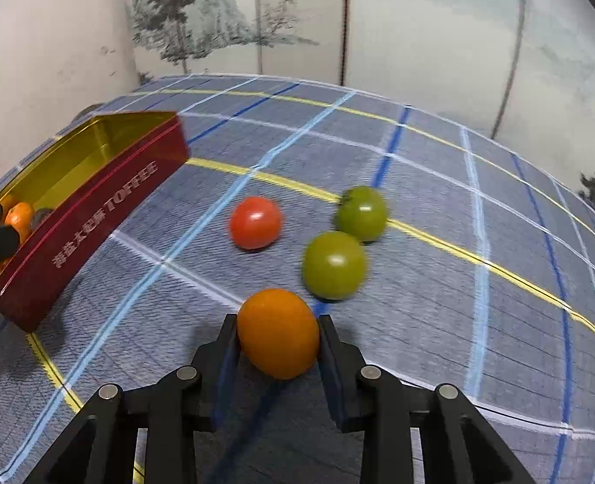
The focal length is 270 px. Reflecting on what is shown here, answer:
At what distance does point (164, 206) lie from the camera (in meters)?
0.20

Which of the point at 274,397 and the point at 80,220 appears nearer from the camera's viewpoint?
the point at 274,397

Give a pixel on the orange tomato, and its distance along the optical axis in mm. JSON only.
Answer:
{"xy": [278, 333], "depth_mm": 96}

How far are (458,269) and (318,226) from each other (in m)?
0.11

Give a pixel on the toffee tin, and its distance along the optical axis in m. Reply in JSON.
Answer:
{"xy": [106, 219], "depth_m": 0.168}

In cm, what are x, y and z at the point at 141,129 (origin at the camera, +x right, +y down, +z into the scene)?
(-17.9, -13.5, 25.2)

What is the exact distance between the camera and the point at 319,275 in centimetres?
13.1

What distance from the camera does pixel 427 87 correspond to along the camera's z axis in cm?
61.2

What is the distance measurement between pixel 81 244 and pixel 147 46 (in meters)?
1.70

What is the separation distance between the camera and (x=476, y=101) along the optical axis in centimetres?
55.5

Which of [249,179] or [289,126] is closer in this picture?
[249,179]

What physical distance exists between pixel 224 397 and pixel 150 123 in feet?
0.94

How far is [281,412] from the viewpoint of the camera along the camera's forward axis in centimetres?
10.5

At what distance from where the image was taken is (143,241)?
0.17m

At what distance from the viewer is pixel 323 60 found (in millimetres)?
735

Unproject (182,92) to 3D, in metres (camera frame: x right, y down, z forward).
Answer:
(-0.223, -0.305, 0.437)

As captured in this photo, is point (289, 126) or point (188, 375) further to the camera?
point (289, 126)

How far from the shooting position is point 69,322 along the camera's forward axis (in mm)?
122

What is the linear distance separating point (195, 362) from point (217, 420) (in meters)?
0.02
